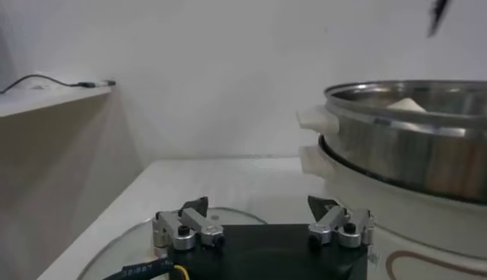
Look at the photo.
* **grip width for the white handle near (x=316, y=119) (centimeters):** 4.5
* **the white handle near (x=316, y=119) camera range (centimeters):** 30.3
